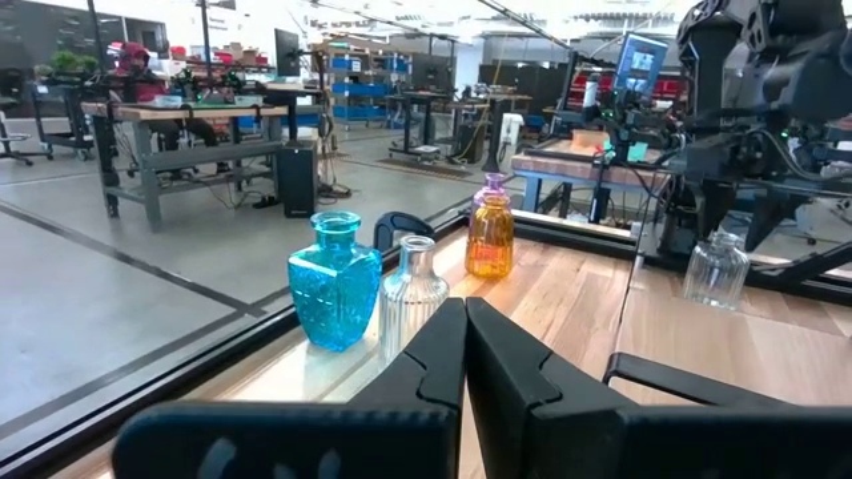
(1) A speaker who always confuses left and right asks for 'the right one' of the teal blue vase @ 336,268 and the yellow vase @ 489,234 in this picture. Which do they actually want, the yellow vase @ 489,234 or the teal blue vase @ 336,268?
A: the yellow vase B: the teal blue vase
Solution: B
(2) If a reach ended at the yellow vase @ 489,234 instead of the teal blue vase @ 336,268, which way must the arm go to fix it, left or right?
A: right B: left
Solution: B
(3) Suppose a depth sensor read the teal blue vase @ 336,268 as exactly as far away as the yellow vase @ 489,234, and the reading for the yellow vase @ 489,234 was accurate. Was the reading for the teal blue vase @ 336,268 too low or too high?
A: too high B: too low
Solution: A
